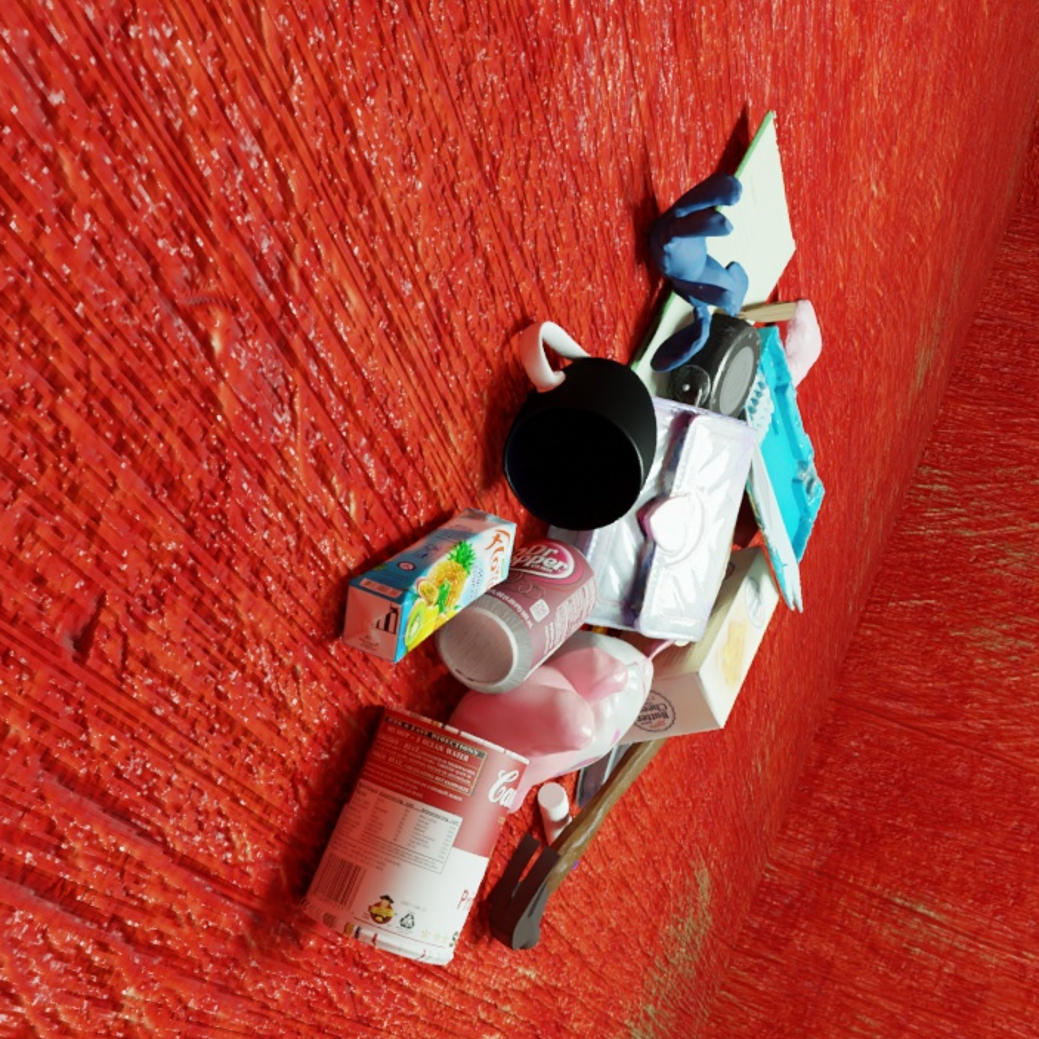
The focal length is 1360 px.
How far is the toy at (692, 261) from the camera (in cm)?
93.2
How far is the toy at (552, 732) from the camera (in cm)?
89.6
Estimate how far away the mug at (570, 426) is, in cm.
80.4
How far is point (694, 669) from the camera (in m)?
1.115
